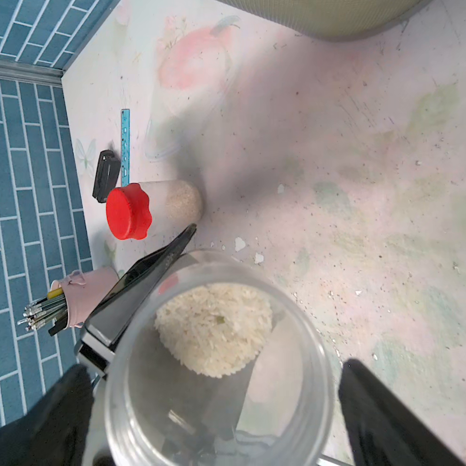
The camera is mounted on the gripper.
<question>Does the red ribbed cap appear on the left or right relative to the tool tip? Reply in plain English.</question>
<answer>The side of the gripper that the red ribbed cap is on is the left.</answer>
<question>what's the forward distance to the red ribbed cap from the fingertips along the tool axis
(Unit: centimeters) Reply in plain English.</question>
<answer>In the gripper's forward direction, the gap from the tips to the red ribbed cap measures 29 centimetres.</answer>
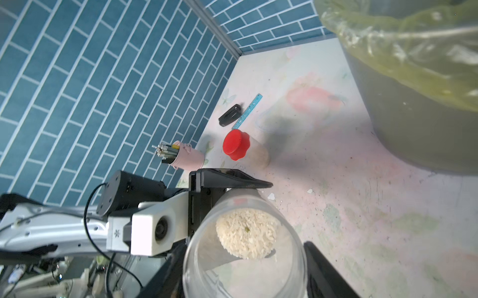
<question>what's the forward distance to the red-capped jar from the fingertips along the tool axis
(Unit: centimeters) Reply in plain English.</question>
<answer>In the gripper's forward direction, the gap from the tips to the red-capped jar measures 31 centimetres.</answer>
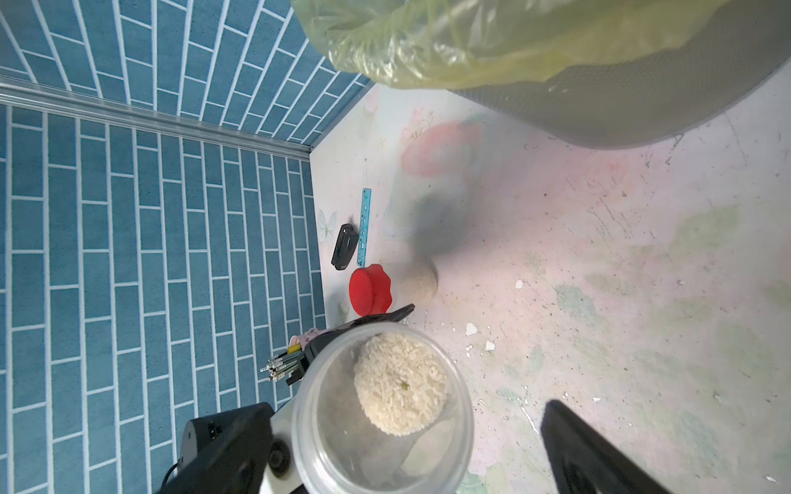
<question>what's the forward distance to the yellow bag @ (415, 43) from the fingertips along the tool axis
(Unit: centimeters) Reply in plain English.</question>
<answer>In the gripper's forward direction, the gap from the tips to the yellow bag measures 4 centimetres.</answer>
